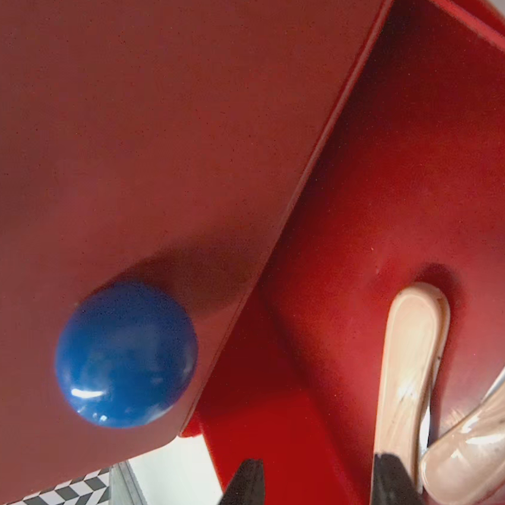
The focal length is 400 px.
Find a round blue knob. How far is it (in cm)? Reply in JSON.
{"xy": [127, 342], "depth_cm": 8.7}
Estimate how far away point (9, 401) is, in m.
0.102
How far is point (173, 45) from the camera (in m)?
0.065
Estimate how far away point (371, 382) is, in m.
0.177
